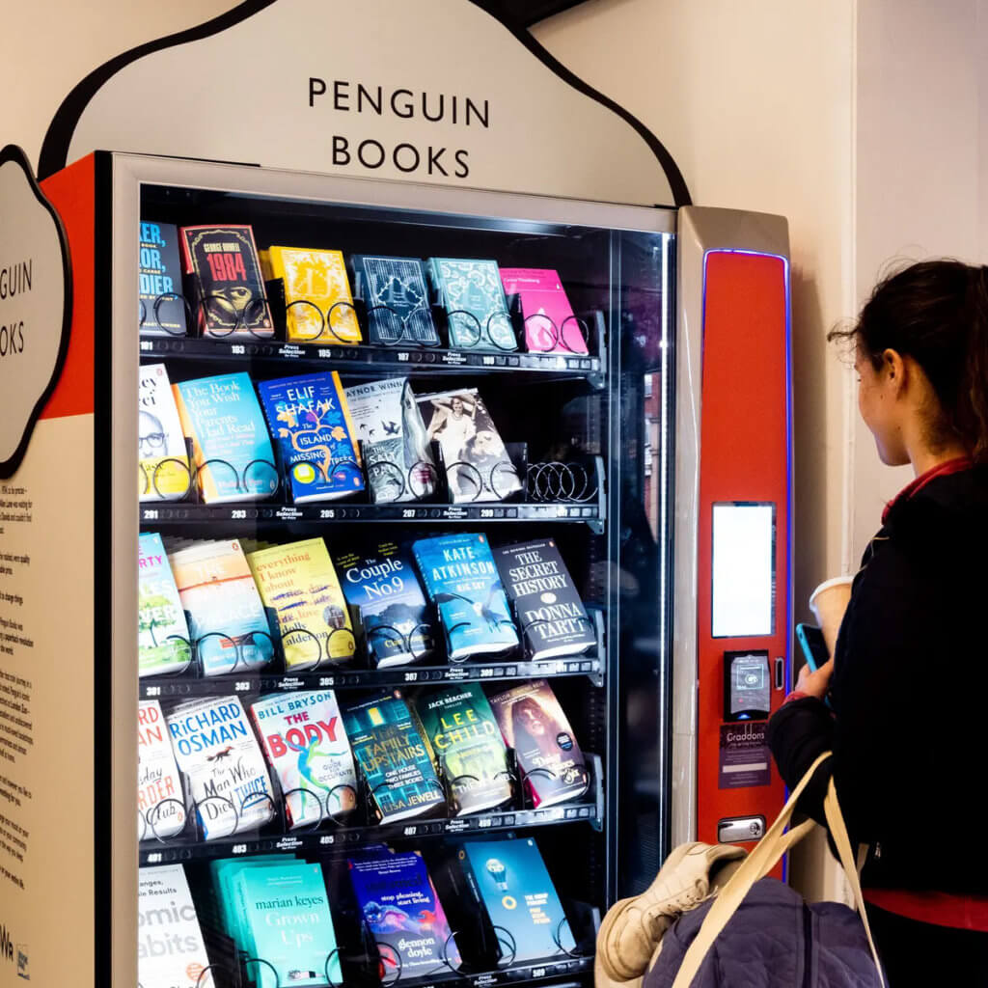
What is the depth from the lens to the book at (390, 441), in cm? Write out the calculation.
Opposite edges: (377, 381), (408, 502)
Real span across the line of sight ≈ 26.8 cm
Apparent span = √((408 - 377)² + (502 - 381)²) = 125 px
Focal length ≈ 1230 px
Depth = focal length × real span / apparent span = 1230 × 26.8 / 125 = 263.7 cm
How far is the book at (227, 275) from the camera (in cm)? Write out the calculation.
Opposite edges: (212, 225), (237, 339)
Real span across the line of sight ≈ 22.5 cm
Apparent span = √((237 - 212)² + (339 - 225)²) = 117 px
Depth = focal length × real span / apparent span = 1230 × 22.5 / 117 = 236.5 cm
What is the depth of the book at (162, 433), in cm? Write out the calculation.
Opposite edges: (162, 364), (162, 502)
Real span across the line of sight ≈ 26.2 cm
Apparent span = 502 - 364 = 138 px
Depth = focal length × real span / apparent span = 1230 × 26.2 / 138 = 233.5 cm
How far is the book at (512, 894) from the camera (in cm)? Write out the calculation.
Opposite edges: (497, 840), (539, 961)
Real span across the line of sight ≈ 28.0 cm
Apparent span = √((539 - 497)² + (961 - 840)²) = 128 px
Depth = focal length × real span / apparent span = 1230 × 28.0 / 128 = 269.1 cm
